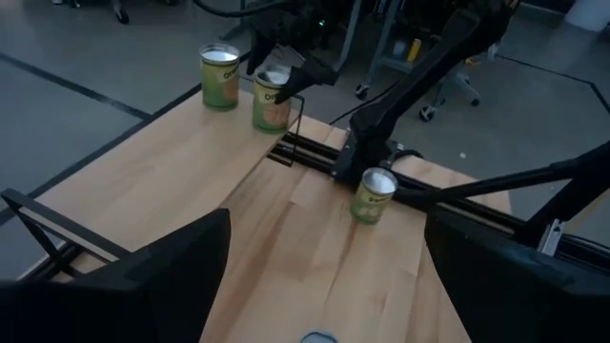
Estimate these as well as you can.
**Question:** Within 30 mm, is the end effector aimed at the green can at (270, 113)? Answer in JSON.
**Answer:** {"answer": false}

**Question:** What advance is still needed to bring the fingertips level with the green can at (270, 113) (mm)? Answer in JSON.
**Answer:** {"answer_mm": 426}

